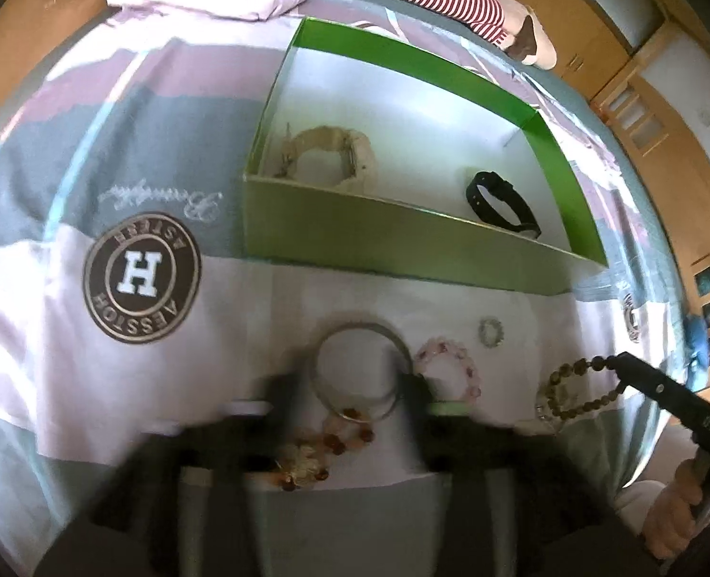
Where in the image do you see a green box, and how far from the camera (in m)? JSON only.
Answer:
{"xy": [394, 243], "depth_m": 0.151}

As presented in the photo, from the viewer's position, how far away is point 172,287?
0.144 meters

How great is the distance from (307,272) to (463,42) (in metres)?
0.692

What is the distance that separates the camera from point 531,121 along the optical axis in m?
0.259

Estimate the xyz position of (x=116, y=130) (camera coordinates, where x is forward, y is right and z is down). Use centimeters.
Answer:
(14.5, -18.5, -12.2)

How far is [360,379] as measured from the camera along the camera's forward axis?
0.162 metres

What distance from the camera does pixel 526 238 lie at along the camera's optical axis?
142 millimetres

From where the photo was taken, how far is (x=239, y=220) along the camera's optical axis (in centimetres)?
17.0

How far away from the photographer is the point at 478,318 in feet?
0.670

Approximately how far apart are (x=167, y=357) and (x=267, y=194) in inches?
4.02

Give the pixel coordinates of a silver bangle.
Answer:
(357, 372)

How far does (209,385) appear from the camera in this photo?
135 millimetres

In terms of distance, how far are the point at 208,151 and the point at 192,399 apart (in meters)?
0.168

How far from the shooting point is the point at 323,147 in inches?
8.09

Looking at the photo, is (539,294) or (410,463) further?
(539,294)

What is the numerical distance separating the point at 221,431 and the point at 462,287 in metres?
0.186

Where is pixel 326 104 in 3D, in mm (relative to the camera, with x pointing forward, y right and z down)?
(230, -25, -168)

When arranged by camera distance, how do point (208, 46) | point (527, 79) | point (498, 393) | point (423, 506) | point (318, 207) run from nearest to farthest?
point (318, 207) → point (423, 506) → point (498, 393) → point (208, 46) → point (527, 79)

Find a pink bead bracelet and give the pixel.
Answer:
(450,369)

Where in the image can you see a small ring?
(490, 332)

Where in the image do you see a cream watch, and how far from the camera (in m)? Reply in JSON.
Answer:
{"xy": [332, 155], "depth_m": 0.210}

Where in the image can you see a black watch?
(501, 205)

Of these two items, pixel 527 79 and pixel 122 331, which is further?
pixel 527 79
